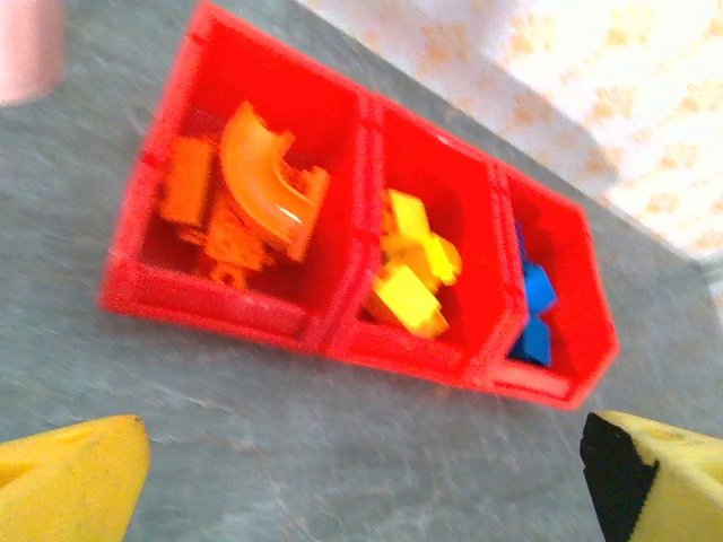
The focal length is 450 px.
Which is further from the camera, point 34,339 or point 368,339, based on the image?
point 368,339

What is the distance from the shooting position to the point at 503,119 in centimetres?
56.4

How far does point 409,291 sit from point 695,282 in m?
0.658

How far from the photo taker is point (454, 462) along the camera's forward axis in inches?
12.67

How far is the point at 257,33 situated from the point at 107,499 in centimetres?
27.0

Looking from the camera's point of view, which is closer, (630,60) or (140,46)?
(140,46)

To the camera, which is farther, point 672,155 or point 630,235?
point 630,235

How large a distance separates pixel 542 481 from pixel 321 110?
13.39 inches

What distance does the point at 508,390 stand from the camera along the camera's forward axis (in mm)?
332

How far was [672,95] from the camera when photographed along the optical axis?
0.512 m

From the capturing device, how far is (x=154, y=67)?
0.318m

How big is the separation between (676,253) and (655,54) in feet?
1.229

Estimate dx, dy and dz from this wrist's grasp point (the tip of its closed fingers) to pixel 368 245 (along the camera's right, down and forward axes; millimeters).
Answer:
(6, -50, 157)

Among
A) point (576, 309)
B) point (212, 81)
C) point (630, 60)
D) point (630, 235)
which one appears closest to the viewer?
point (212, 81)

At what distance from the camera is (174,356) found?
0.250 metres

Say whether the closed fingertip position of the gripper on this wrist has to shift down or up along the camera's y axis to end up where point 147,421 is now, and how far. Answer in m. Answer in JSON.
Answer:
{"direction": "down", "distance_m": 0.043}

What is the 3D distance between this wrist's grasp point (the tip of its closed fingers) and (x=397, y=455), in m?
0.226

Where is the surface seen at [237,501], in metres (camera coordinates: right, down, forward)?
(-0.064, 0.124, 0.237)

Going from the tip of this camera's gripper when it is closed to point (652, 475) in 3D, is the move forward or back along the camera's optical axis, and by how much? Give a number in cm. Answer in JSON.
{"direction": "back", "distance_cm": 2.3}

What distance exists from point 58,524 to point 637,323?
0.626 m

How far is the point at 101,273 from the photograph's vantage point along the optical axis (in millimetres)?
246

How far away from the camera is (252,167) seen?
0.258 metres

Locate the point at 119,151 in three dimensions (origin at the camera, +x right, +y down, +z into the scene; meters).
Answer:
(-0.150, -0.076, 0.279)

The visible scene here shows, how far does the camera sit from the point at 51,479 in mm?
69

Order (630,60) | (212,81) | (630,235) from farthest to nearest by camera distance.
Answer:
(630,235) > (630,60) > (212,81)

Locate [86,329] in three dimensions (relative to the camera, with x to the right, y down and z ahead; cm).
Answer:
(-14.2, 3.0, 23.1)

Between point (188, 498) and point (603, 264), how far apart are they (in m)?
0.541
